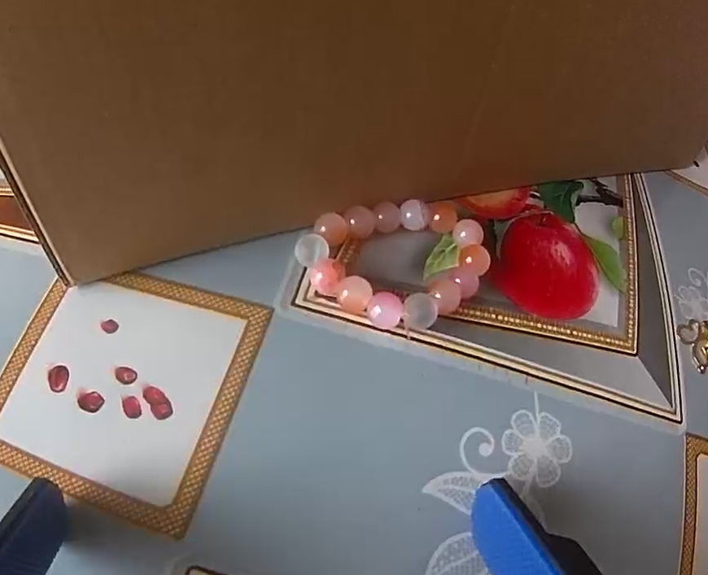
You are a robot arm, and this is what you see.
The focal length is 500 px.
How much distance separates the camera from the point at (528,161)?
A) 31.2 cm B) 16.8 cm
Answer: B) 16.8 cm
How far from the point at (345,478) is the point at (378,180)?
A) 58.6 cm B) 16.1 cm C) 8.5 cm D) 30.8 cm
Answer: C) 8.5 cm
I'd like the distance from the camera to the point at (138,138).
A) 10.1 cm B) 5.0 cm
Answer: A) 10.1 cm
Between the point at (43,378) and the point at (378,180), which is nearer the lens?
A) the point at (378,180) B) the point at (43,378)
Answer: B) the point at (43,378)
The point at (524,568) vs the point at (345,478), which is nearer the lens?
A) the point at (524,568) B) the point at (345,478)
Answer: A) the point at (524,568)
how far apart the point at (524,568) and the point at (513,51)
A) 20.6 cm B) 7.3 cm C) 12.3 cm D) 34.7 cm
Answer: C) 12.3 cm
